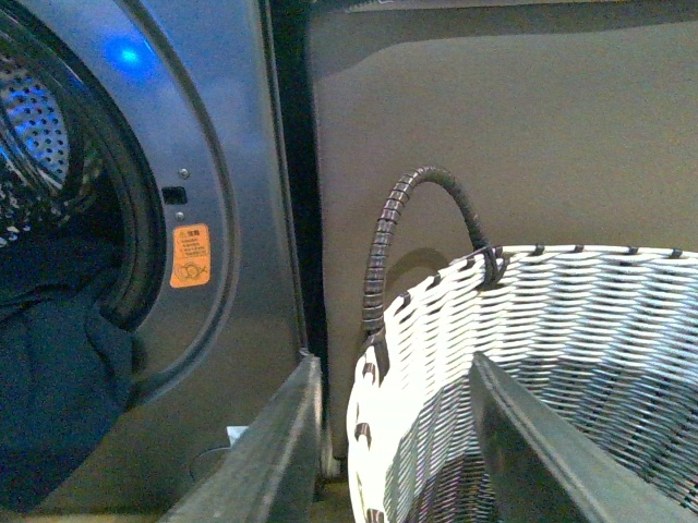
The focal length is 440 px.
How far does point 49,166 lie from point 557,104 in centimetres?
83.4

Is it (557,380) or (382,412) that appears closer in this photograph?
(382,412)

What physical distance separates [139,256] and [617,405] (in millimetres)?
483

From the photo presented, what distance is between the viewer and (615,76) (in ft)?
1.062

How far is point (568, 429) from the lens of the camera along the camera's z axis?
7.2cm

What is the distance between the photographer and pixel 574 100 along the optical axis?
0.333 metres

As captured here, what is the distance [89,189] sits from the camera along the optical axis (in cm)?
79.7

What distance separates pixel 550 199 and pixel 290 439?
1.190 feet

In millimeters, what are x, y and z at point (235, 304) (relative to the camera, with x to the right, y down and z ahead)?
(-109, 36, 413)

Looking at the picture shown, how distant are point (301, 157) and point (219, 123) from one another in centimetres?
7.6

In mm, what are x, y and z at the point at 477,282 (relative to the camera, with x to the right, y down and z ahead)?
(99, 12, 340)

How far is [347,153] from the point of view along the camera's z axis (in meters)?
0.362

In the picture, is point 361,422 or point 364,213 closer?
point 361,422

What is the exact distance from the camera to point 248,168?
34.6cm

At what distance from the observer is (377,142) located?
0.355 m

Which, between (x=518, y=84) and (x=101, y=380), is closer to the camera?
(x=518, y=84)

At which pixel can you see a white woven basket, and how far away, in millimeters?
(567, 316), 386 millimeters

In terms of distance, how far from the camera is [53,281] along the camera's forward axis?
46.5 cm
